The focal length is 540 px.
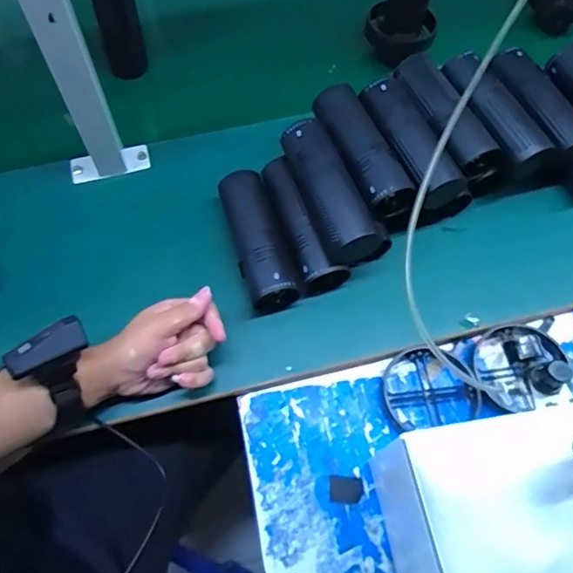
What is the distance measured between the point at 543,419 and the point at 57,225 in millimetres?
558

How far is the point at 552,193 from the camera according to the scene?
0.693 meters

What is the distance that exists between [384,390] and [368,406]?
2.5 centimetres

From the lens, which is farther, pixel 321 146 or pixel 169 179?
pixel 169 179

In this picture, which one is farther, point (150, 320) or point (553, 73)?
point (553, 73)

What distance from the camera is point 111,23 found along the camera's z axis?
72.2 centimetres

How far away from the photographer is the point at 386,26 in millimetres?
770

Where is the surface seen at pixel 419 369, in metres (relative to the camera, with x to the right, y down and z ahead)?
(0.146, 0.090, 0.618)

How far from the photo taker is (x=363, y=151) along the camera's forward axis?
604 millimetres

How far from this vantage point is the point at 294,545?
0.540 m

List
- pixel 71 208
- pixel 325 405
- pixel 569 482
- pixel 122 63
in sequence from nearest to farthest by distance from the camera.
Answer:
pixel 569 482, pixel 325 405, pixel 71 208, pixel 122 63

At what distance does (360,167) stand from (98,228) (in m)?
0.328

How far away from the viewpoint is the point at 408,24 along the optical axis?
2.515 ft

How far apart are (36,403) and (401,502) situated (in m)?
0.363

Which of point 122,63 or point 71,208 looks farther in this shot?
point 122,63

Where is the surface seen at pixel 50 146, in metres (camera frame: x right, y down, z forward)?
(-0.335, -0.199, 0.737)

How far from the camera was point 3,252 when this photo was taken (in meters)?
0.632

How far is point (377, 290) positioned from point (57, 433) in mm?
377

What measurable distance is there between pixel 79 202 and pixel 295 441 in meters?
0.389

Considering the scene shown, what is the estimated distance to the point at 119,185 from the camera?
677 mm

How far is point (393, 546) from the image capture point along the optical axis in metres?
0.545

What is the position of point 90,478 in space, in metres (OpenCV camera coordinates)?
(-0.217, 0.210, 0.604)

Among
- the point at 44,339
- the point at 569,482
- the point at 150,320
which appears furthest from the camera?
the point at 150,320
